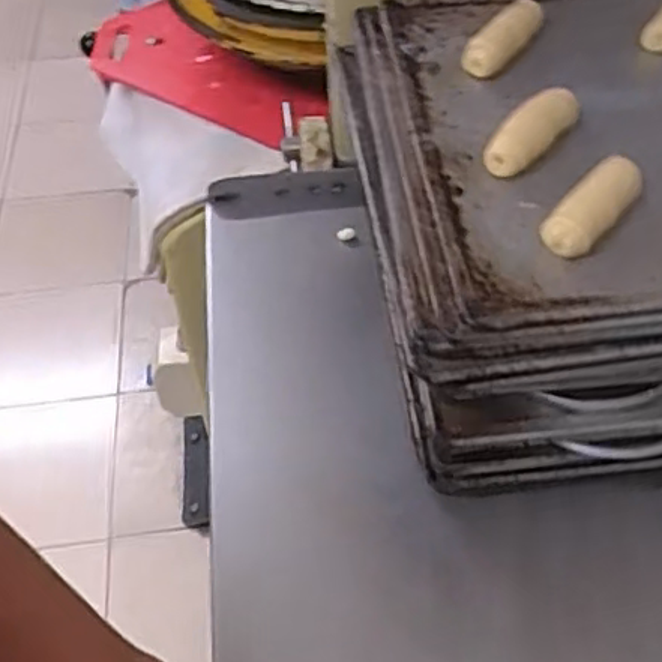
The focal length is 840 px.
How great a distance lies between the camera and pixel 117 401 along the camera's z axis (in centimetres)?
165.3

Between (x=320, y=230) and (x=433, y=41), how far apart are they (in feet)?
0.67

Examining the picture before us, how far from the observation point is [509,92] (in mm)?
587

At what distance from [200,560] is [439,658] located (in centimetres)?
100.5

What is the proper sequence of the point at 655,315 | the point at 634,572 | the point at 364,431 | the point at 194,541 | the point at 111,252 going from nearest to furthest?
the point at 655,315 < the point at 634,572 < the point at 364,431 < the point at 194,541 < the point at 111,252

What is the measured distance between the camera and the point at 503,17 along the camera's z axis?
61.8cm

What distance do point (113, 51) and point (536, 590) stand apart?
820mm

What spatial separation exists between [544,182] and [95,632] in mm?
367

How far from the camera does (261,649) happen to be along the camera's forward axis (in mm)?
522

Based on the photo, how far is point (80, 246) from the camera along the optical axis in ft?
6.36

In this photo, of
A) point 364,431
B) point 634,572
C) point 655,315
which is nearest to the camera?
point 655,315

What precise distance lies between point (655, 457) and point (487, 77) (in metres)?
0.29

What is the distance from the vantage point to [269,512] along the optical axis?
572mm

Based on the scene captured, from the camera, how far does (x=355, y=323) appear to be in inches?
26.80

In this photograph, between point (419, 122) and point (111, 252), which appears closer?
point (419, 122)

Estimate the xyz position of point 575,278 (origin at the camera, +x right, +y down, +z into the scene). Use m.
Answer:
(0.139, -0.030, 0.475)

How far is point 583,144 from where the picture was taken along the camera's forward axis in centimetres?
56.2

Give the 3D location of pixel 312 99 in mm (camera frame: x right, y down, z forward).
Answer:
(-20, -256, 926)

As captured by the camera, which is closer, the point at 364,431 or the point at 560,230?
the point at 560,230

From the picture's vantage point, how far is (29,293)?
188.2cm

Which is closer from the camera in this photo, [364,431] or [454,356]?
[454,356]

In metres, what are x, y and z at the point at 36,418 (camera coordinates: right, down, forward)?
(-0.581, 0.171, 1.706)

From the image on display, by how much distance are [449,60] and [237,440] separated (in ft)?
1.06
